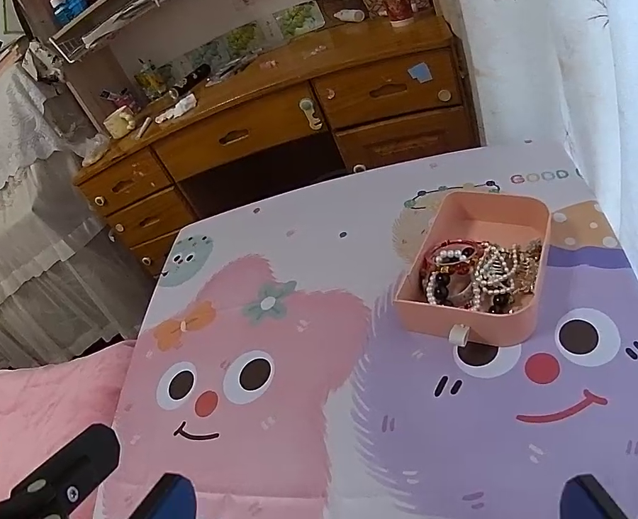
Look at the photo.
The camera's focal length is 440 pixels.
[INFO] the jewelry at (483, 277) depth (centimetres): 42
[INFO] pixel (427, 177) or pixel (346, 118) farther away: pixel (346, 118)
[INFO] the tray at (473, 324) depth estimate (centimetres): 38
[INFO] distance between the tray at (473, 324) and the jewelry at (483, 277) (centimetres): 6
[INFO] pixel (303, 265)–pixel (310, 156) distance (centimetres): 104
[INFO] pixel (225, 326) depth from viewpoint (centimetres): 56
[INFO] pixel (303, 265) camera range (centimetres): 58
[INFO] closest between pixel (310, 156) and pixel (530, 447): pixel (530, 447)
